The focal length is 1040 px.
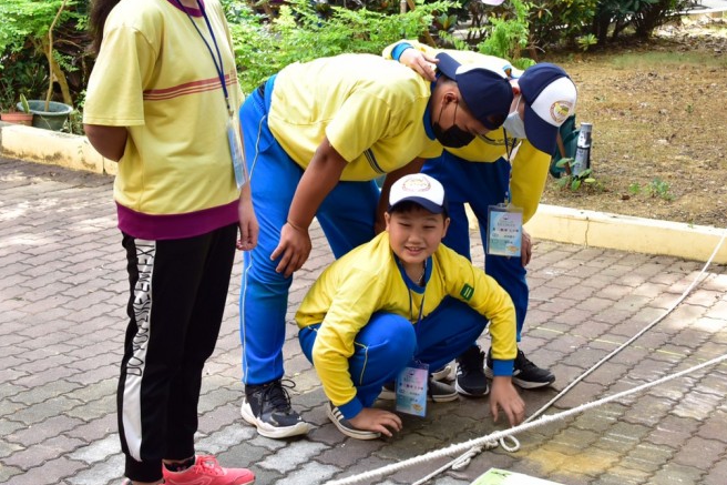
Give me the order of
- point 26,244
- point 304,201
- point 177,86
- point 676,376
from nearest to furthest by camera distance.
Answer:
point 177,86 → point 304,201 → point 676,376 → point 26,244

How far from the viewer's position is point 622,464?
3799mm

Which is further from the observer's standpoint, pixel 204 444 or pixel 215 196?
pixel 204 444

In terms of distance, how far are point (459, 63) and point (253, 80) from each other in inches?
171

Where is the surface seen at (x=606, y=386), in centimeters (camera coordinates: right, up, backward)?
(104, -62, -444)

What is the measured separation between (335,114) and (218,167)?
0.63 meters

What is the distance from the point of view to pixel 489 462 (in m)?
3.82

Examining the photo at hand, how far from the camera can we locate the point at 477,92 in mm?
3446

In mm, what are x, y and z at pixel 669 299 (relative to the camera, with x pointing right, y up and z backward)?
(1630, -301, -5503)

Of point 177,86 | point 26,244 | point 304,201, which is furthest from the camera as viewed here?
point 26,244

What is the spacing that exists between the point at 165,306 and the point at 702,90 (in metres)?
8.41

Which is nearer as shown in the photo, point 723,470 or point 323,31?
point 723,470

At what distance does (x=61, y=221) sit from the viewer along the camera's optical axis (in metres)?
6.96

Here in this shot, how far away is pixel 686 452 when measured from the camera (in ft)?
12.7

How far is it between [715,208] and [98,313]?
3.90 metres

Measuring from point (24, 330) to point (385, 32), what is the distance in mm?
3561

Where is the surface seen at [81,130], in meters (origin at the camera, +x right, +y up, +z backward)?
(-2.44, 0.97, -9.11)

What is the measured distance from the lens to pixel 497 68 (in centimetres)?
377

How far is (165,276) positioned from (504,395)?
1.50 m

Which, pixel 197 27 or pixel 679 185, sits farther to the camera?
pixel 679 185

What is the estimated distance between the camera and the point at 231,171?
3168mm

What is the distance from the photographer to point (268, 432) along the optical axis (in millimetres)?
3962

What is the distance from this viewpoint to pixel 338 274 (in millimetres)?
3971
